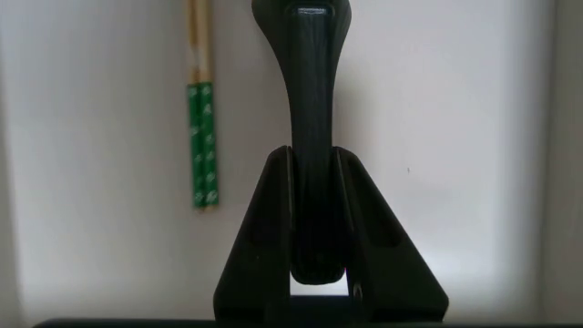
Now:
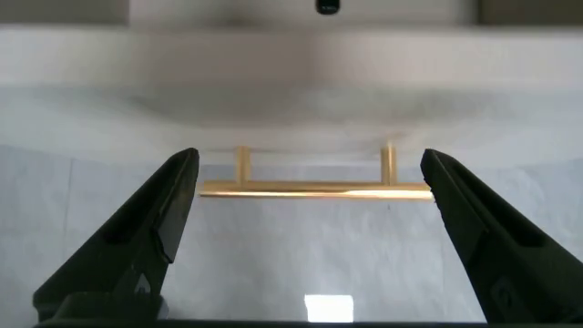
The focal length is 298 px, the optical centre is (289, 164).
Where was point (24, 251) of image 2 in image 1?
out of view
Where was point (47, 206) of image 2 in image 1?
out of view
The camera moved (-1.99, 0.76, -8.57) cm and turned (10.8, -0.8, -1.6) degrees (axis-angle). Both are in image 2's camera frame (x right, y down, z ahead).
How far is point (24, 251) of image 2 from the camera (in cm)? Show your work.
Match in image 1: out of view, so can't triangulate
Depth ~ 65.3 cm
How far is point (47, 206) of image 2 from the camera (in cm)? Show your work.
Match in image 1: out of view, so can't triangulate
Depth ~ 66.7 cm
